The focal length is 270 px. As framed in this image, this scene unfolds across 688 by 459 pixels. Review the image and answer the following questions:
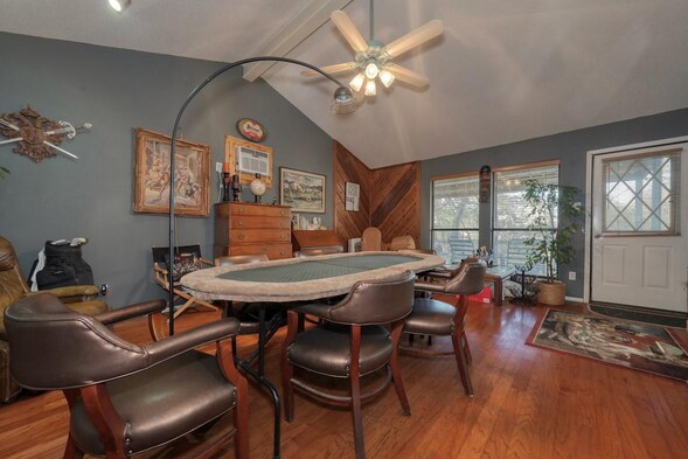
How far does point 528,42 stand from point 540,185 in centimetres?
203

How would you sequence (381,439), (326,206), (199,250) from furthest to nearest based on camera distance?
(326,206)
(199,250)
(381,439)

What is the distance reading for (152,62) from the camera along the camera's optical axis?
128 inches

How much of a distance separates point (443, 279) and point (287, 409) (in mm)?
1887

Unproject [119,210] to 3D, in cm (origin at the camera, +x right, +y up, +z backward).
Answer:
(-254, 21, -302)

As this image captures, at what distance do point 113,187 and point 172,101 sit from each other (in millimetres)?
1288

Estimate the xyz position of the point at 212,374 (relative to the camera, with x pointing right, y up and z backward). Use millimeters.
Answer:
(-523, -572, -1050)

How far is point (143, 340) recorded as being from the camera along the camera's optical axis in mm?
2416

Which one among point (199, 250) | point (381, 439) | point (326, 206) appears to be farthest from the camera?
point (326, 206)

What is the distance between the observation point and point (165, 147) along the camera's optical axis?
11.0 ft

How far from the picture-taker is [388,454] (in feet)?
4.13

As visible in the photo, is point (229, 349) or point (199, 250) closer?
point (229, 349)

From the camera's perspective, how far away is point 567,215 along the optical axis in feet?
13.5

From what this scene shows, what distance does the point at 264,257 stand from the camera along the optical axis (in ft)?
7.48

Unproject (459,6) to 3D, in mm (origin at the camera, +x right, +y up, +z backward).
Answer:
(1153, 2234, -2827)

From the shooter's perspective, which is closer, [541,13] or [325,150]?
[541,13]

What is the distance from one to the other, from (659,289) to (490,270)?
77.3 inches

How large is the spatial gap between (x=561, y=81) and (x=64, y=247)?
18.7 ft

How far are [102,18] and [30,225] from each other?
6.73 feet

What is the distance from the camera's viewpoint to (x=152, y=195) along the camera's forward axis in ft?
10.6

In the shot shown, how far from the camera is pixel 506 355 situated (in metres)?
2.29

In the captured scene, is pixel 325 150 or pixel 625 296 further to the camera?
pixel 325 150

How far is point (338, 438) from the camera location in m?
1.35
